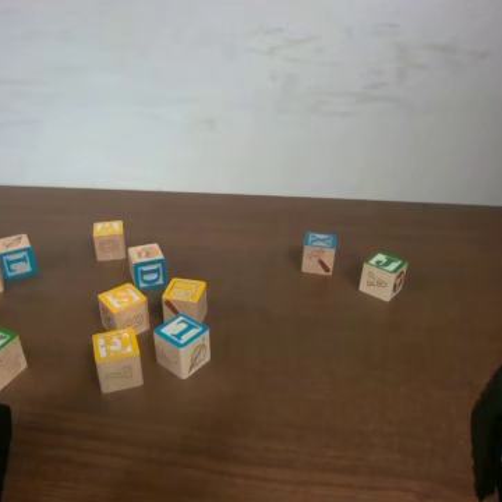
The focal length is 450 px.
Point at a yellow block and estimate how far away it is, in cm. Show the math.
Location: (115, 343)
Endpoints: (94, 349), (135, 340)
Size in the image = √((135 − 94)² + (349 − 340)²) = 42 px
Actual size ≈ 2.9 cm
Distance from the camera = focal length × actual size ÷ size in the image = 450 × 2.9 ÷ 42 = 31.1 cm
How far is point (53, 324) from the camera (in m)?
0.388
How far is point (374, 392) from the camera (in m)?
0.322
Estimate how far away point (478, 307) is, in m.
0.408
